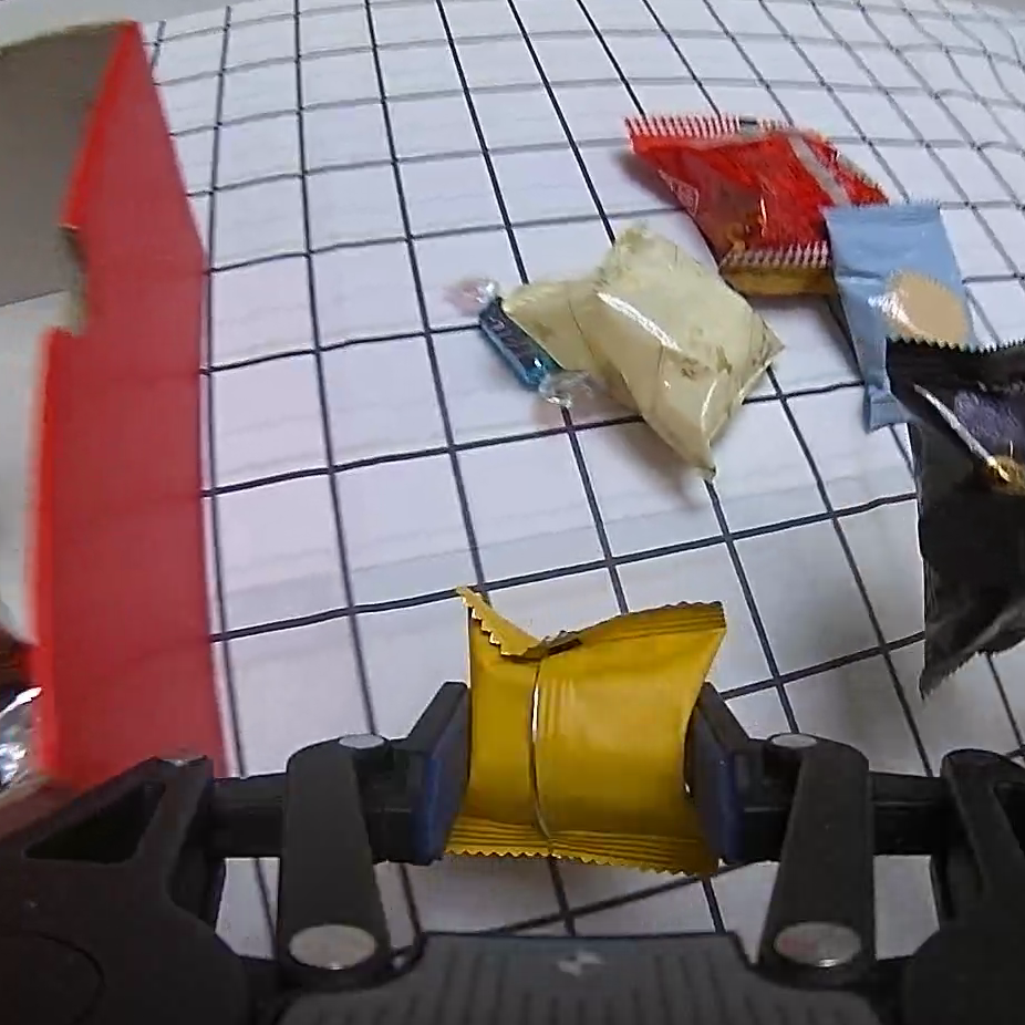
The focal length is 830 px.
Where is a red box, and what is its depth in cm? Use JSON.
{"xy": [126, 389], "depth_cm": 17.1}
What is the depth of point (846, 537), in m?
0.26
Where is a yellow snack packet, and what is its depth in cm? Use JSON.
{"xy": [586, 743], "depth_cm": 13.8}
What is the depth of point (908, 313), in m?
0.27
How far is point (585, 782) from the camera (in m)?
0.14
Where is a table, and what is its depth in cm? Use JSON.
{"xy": [919, 54], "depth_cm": 42.7}
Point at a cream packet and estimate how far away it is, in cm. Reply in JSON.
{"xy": [663, 338], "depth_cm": 23.8}
